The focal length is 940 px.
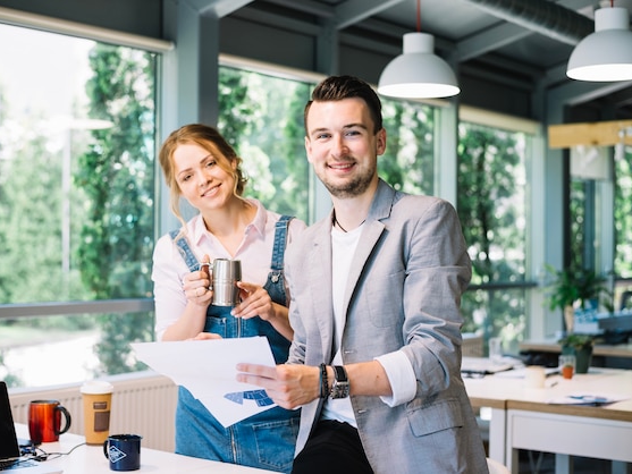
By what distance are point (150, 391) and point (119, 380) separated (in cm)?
22

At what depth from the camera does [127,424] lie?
5.42m

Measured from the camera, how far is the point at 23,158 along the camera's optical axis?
5.33m

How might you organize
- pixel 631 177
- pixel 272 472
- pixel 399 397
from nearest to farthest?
pixel 399 397
pixel 272 472
pixel 631 177

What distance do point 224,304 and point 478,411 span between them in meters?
3.32

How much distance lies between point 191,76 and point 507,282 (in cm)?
496

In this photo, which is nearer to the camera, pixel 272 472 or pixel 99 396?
pixel 272 472

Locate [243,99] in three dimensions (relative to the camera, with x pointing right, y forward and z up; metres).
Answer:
(-0.52, 6.70, 0.98)

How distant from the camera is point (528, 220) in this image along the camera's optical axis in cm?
1044

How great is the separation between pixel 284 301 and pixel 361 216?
0.72 meters

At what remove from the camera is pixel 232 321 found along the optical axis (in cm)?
305

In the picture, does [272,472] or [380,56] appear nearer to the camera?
[272,472]

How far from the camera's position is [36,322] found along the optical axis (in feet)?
17.7

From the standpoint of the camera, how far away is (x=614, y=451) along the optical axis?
4.08 metres

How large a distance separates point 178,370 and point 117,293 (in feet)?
11.6

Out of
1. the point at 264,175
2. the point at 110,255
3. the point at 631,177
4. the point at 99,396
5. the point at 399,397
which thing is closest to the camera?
the point at 399,397

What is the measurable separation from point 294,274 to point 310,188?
4761 mm

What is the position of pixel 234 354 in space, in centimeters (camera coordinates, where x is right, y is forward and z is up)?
(-19, 224, -28)

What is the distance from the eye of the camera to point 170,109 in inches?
240

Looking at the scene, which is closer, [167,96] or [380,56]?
[167,96]

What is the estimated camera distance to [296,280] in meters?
2.58

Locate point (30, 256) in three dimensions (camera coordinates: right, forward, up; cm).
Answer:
(-163, 536, -11)

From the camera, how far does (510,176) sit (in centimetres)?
1007
